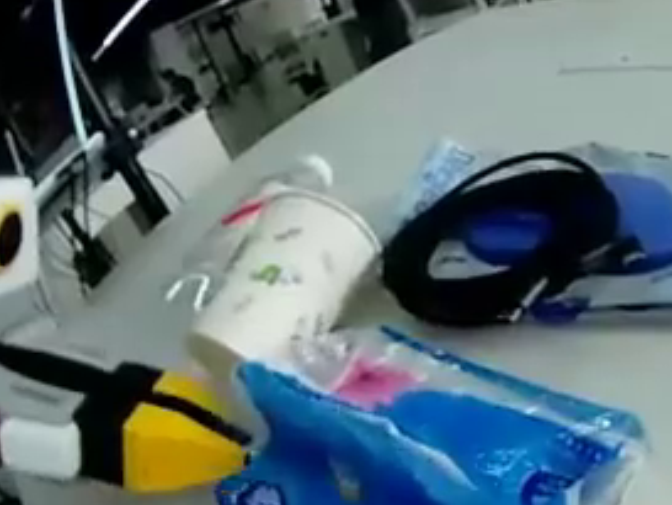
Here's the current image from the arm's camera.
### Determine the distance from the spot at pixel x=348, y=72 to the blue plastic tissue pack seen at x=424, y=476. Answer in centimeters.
440.5 centimeters

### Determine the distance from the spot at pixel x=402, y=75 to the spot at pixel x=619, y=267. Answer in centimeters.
61.9 centimeters

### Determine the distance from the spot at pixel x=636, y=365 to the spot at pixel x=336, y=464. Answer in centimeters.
10.8 centimeters

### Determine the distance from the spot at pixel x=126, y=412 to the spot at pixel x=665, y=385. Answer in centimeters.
19.3 centimeters

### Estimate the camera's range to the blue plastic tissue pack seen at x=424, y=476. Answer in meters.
0.122 meters

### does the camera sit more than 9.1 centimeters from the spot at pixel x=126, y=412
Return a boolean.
true

